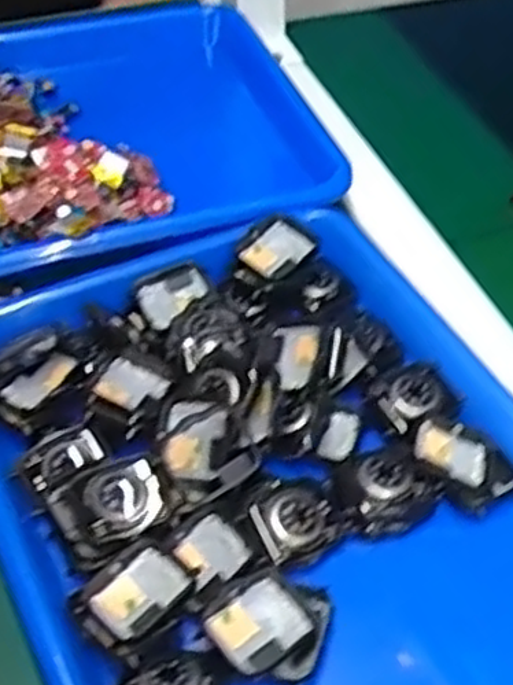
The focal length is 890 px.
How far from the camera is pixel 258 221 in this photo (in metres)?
0.52

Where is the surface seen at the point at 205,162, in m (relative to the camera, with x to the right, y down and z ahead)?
(-0.039, -0.139, 0.710)

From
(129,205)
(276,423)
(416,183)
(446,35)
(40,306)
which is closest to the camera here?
(276,423)

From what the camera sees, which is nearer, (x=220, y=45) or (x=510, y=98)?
(x=220, y=45)

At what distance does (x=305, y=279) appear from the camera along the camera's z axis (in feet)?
1.66

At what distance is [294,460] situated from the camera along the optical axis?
42.3 centimetres

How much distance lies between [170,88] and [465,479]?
1.363ft

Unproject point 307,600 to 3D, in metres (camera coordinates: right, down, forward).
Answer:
(0.022, 0.112, 0.376)

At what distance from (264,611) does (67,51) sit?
18.04 inches

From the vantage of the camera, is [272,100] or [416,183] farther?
[416,183]

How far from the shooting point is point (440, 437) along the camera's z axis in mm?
426

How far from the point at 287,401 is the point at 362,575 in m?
0.09

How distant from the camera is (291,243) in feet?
1.69

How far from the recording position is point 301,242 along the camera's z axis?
51.6 centimetres

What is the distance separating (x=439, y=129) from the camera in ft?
2.88

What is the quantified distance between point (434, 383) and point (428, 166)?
1.649 ft

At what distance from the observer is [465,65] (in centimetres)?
83.7

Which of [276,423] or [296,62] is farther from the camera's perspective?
[296,62]

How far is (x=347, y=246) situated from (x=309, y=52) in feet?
1.03

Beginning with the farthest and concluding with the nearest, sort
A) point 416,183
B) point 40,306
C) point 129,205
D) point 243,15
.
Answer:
point 416,183, point 243,15, point 129,205, point 40,306

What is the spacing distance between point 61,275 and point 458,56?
0.49 m

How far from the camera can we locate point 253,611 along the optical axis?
1.220ft

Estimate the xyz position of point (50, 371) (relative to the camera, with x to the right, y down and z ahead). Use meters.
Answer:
(-0.105, 0.015, 0.459)
